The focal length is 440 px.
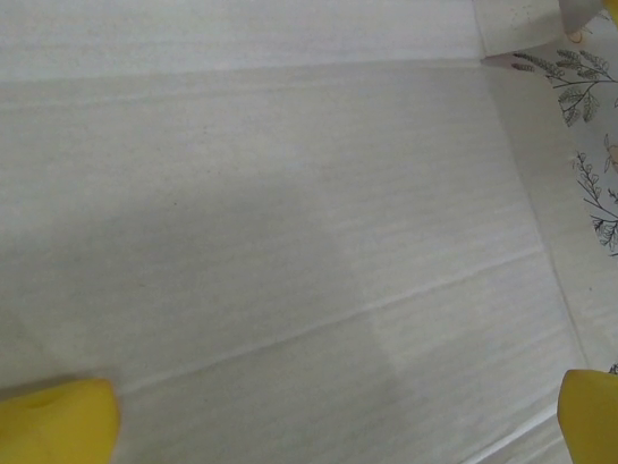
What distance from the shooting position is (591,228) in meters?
0.173

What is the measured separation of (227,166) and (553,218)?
12.6 cm

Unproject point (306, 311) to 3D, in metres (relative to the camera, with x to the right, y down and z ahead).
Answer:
(-0.001, 0.022, 0.121)

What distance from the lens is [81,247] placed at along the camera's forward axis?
10.4 centimetres

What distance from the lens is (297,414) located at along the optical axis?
114mm

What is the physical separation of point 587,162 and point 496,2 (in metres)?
0.076

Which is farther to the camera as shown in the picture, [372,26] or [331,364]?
[372,26]

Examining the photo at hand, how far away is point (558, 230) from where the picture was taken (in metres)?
0.165

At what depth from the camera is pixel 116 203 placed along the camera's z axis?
10.9 cm

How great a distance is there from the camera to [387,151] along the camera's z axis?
143mm

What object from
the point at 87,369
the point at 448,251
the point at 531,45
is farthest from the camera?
the point at 531,45

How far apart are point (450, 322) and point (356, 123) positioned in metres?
0.070

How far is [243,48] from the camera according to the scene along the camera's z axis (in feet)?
0.433

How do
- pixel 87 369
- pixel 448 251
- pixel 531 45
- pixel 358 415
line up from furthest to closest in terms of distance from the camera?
pixel 531 45 → pixel 448 251 → pixel 358 415 → pixel 87 369

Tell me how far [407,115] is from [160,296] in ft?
0.323

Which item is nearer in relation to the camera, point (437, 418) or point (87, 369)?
point (87, 369)

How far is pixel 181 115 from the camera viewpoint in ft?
0.395

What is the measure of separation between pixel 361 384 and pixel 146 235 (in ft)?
0.228

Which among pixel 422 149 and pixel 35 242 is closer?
pixel 35 242

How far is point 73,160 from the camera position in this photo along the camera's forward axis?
0.108 m

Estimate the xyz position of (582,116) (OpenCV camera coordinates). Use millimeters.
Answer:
(120, -51, 187)

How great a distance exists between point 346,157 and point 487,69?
78 millimetres

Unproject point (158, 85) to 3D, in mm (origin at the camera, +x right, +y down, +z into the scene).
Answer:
(-40, -39, 120)
